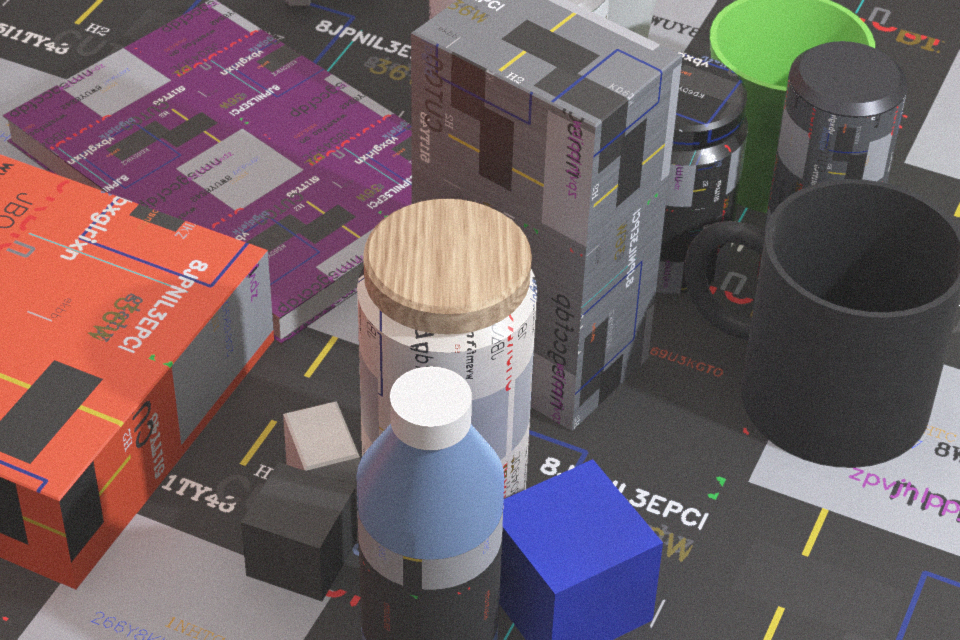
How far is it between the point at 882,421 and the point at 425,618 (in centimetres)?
23.9

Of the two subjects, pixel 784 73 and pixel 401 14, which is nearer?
pixel 784 73

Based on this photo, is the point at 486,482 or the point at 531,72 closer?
the point at 486,482

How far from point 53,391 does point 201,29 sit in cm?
31.6

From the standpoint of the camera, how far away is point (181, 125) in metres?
1.07

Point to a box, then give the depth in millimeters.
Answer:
(558, 167), 845 millimeters

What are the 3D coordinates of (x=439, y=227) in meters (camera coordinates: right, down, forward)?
(-0.016, -0.037, 0.814)

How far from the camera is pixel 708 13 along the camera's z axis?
1175 mm

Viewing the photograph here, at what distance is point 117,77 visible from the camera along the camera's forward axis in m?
1.09

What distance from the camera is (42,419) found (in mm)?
862

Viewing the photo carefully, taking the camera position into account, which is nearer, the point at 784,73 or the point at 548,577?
the point at 548,577

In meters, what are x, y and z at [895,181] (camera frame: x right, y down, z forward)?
(0.217, -0.072, 1.074)

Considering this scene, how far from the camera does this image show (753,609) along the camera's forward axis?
2.869 ft

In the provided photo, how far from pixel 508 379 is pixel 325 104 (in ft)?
1.02

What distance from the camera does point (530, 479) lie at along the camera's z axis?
92.4cm

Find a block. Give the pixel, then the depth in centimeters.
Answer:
(321,443), 88.8 centimeters

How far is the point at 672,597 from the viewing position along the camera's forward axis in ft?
2.88

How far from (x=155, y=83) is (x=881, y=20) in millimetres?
413

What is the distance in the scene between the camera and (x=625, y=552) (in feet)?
2.72
